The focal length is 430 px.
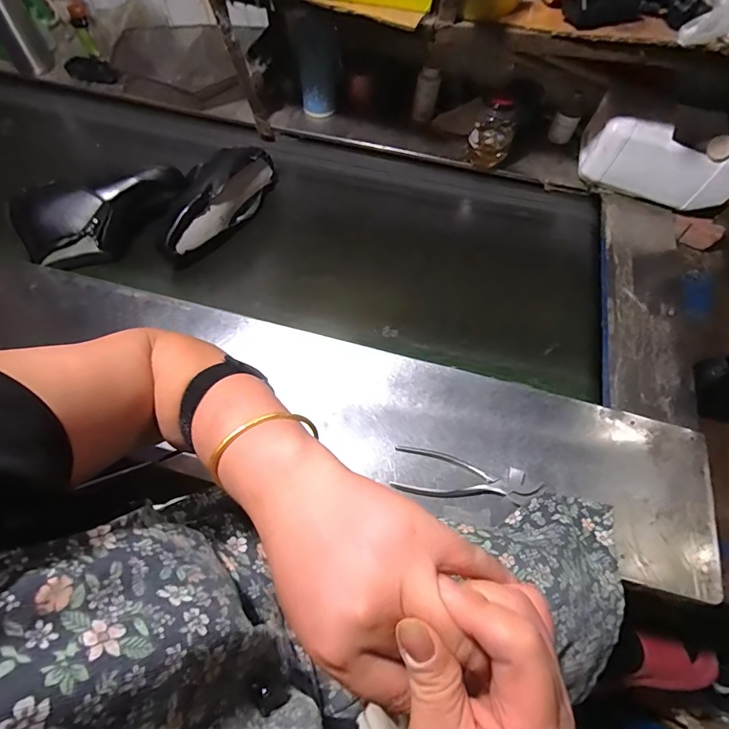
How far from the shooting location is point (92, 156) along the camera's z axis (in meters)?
1.001

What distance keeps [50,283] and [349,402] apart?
50.5 cm

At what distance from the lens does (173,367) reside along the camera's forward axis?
1.062ft

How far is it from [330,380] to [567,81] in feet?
2.507

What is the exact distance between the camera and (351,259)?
0.800 m

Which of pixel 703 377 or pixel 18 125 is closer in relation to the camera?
pixel 703 377

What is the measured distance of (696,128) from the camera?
0.817m

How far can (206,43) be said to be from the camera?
1022mm

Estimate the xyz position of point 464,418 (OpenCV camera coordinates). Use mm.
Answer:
(143, 76, 612)

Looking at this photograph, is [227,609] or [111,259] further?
[111,259]

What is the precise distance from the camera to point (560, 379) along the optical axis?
0.664 meters

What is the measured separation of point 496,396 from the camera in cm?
62.1

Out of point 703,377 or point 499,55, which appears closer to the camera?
point 703,377

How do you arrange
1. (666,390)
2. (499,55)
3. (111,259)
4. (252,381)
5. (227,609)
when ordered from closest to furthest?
1. (227,609)
2. (252,381)
3. (666,390)
4. (111,259)
5. (499,55)

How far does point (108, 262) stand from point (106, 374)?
0.567m

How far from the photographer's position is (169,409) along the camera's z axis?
0.311 meters

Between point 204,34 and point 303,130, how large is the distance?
1.229 ft

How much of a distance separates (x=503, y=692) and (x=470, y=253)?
69.0cm

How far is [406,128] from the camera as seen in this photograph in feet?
3.013

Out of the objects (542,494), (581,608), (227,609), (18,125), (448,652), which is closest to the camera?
(448,652)

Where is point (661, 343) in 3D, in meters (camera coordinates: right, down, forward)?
(0.474, -0.034, 0.688)

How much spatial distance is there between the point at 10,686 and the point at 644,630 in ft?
2.753

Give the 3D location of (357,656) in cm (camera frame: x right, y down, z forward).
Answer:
(-0.3, 12.6, 18.5)
